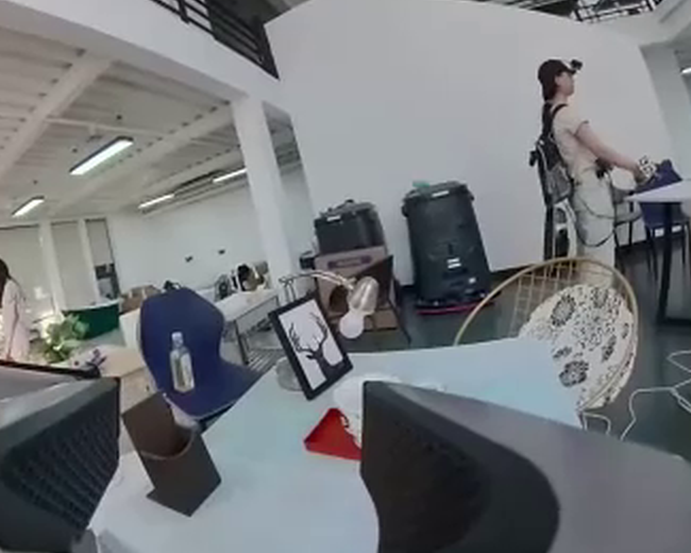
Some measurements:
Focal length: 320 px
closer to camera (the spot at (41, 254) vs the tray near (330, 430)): The tray near (330, 430).
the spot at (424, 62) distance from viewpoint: 2.9 m.
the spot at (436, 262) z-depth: 2.7 m.
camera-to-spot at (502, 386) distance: 0.6 m.
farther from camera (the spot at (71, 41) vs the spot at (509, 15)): The spot at (509, 15).
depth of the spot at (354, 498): 0.4 m.
